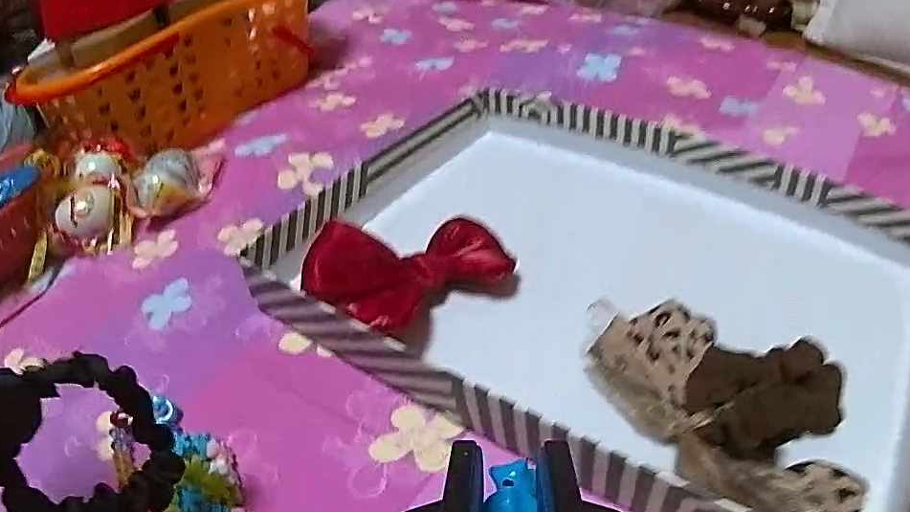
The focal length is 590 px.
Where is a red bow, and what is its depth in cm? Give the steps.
Pixel: (349, 272)
Opposite edges: (300, 276), (511, 272)
Size in the image = sqrt((511 - 300)**2 + (276 - 272)**2) = 211 px
Actual size ~ 10.3 cm
Distance = focal length * actual size / size in the image = 590 * 10.3 / 211 = 28.8 cm
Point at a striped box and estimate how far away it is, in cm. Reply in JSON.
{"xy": [669, 500], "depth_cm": 18.3}
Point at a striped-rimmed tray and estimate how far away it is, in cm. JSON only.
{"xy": [499, 363], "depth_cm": 26.7}
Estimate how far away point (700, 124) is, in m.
0.434
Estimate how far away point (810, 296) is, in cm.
28.2
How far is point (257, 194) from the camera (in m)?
0.394
